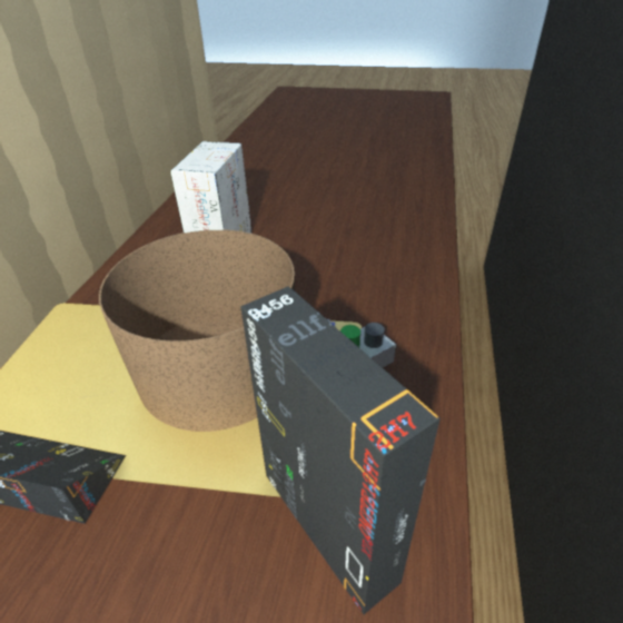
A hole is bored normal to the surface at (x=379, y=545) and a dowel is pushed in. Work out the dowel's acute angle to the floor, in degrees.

0 deg

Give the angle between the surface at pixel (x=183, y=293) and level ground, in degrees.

88 deg

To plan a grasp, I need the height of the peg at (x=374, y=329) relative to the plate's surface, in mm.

20mm

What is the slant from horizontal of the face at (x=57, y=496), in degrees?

90 deg

